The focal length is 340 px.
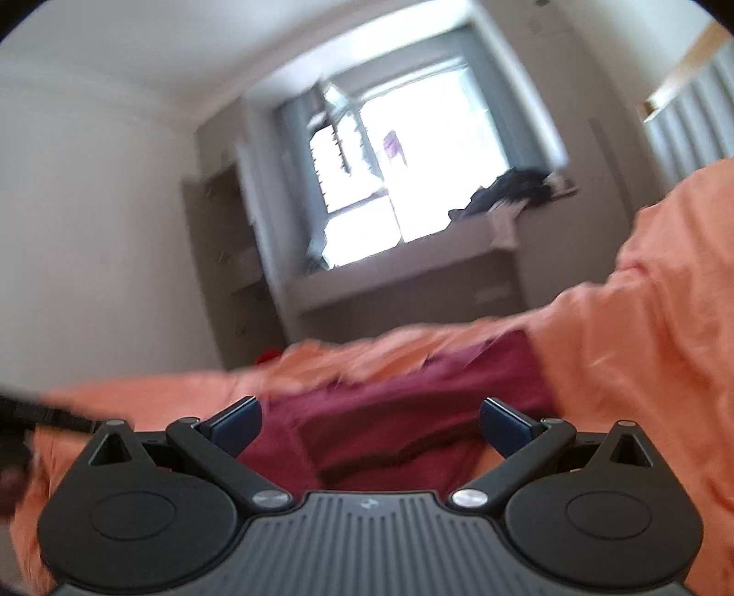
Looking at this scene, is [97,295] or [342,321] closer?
[97,295]

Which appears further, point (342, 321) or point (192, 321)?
point (342, 321)

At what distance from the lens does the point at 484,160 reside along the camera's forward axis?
7.693 feet

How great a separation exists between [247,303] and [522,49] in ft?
8.738

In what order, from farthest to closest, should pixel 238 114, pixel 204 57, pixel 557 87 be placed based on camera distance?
pixel 238 114 > pixel 204 57 > pixel 557 87

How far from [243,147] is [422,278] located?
1554 mm

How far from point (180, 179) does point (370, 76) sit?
5.674ft

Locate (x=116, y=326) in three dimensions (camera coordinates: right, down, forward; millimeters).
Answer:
(-1414, 49, 1514)

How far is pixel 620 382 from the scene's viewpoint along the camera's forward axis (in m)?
0.212

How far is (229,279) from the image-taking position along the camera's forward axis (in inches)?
94.77

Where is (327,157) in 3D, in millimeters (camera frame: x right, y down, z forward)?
(-368, -1393, 2699)

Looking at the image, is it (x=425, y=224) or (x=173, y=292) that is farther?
(x=425, y=224)

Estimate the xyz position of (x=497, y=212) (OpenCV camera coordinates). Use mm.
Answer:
(664, -550, 1629)

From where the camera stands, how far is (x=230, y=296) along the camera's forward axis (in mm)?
2380

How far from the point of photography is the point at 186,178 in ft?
7.135

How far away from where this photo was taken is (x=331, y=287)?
207.9cm

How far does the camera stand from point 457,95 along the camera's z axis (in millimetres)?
2339

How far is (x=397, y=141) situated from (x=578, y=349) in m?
2.759

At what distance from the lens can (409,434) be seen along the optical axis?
19.8cm

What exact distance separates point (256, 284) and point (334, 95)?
1597mm

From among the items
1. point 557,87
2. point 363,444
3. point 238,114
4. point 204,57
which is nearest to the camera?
point 363,444

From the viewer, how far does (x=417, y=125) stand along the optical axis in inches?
99.01

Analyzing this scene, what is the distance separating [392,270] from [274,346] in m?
1.275
